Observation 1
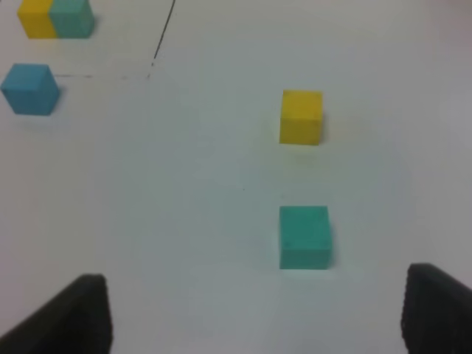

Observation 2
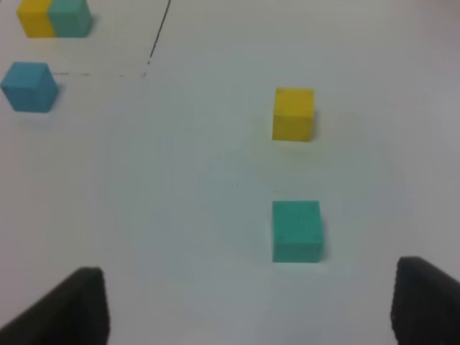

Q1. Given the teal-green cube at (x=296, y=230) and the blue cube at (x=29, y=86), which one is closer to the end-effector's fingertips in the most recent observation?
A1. The teal-green cube

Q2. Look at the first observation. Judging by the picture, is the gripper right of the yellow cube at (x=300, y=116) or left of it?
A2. Left

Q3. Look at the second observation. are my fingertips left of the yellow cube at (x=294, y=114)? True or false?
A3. True

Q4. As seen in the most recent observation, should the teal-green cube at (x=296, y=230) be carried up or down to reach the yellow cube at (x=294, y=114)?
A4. Up

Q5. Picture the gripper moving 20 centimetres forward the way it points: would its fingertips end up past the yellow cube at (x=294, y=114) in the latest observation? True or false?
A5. False

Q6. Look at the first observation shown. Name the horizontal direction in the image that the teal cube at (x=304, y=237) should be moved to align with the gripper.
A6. Left

